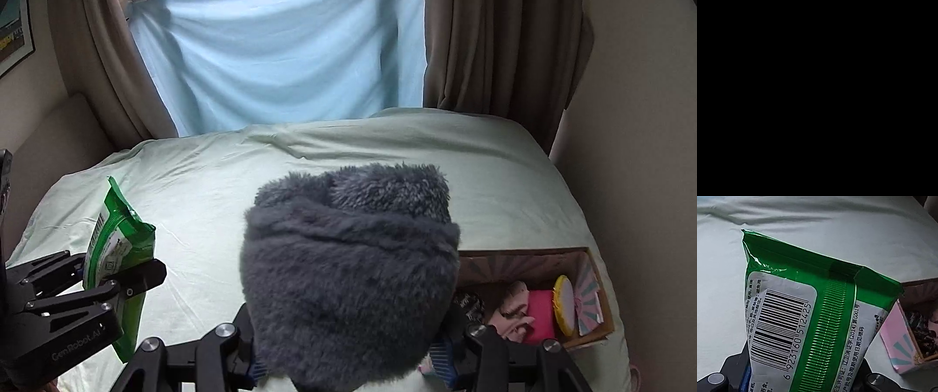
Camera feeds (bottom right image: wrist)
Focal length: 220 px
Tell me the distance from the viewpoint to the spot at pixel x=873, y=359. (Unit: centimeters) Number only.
46.9

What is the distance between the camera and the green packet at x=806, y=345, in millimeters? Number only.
83

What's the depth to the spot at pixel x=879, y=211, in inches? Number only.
32.4

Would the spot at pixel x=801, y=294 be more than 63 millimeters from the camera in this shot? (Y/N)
Y.

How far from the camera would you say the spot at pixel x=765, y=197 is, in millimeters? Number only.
719

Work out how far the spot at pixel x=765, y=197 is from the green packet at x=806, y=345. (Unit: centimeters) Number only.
75.5

